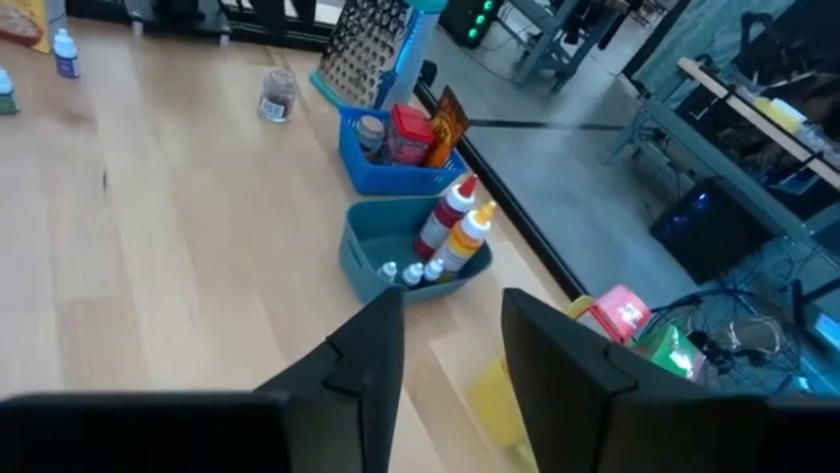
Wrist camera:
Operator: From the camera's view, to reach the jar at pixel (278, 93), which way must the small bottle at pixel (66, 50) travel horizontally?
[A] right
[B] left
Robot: A
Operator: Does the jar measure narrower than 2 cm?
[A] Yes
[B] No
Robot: B
